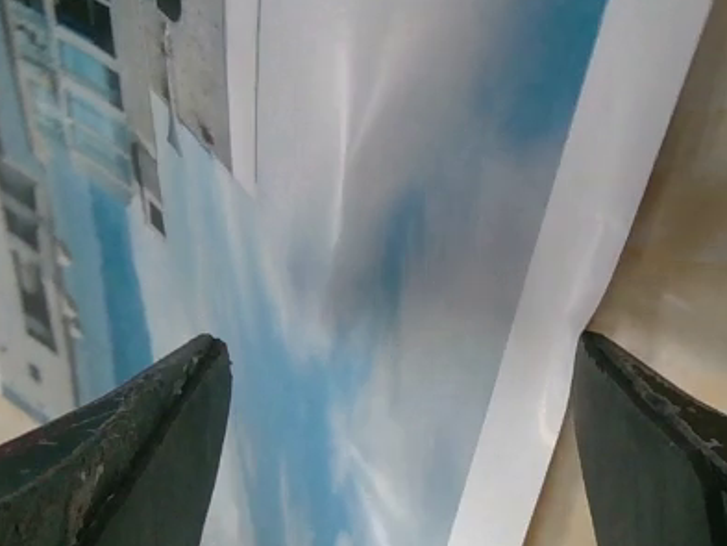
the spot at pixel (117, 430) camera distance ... 98 millimetres.
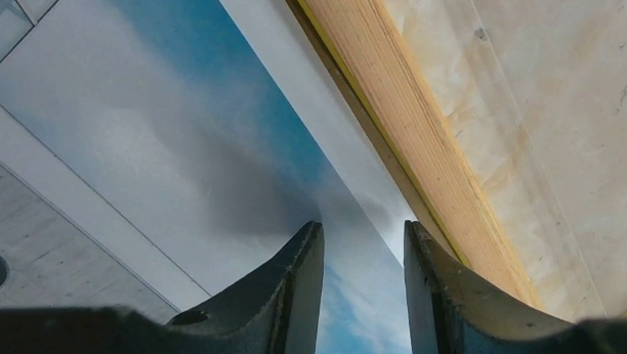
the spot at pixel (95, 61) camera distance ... 121 millimetres.
